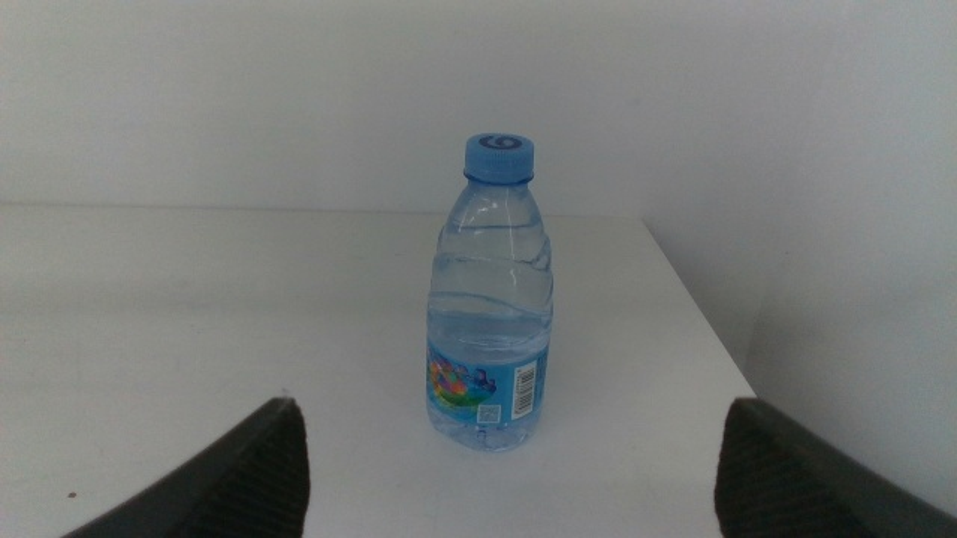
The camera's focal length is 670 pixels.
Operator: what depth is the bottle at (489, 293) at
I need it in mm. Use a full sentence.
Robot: The distance between the lens and the bottle at (489, 293) is 325 mm.
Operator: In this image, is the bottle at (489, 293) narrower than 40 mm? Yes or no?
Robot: No.
